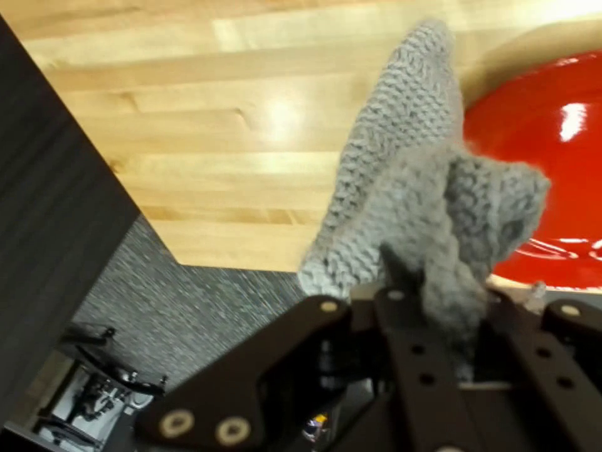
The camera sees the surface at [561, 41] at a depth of 304 mm.
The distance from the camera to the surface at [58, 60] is 446 mm.
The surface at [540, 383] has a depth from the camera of 83 mm.
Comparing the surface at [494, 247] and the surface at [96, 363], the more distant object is the surface at [96, 363].
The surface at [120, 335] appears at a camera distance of 3868 mm.
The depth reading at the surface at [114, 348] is 4139 mm.
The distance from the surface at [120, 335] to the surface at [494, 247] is 4133 mm.
